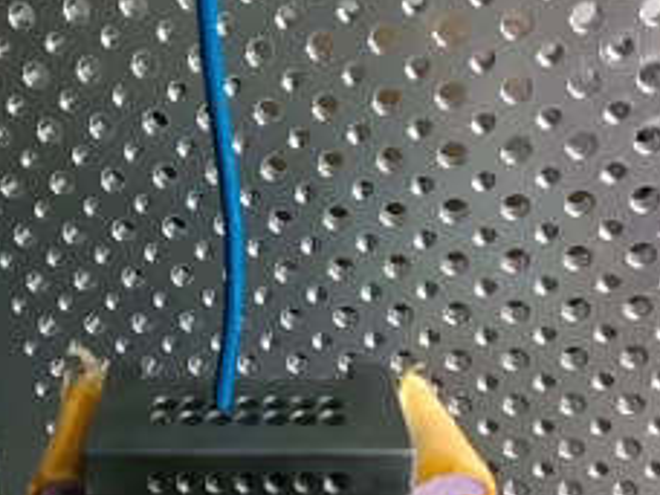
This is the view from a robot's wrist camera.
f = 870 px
The connector at 247,455 vs point 50,209, which is nearer the lens?
=> The connector at 247,455
What's the camera depth reading for point 114,450 (centimetres)?
=> Roughly 10.2 cm
Give me the depth of point 655,108. Measure in centimetres.
=> Roughly 28.8 cm
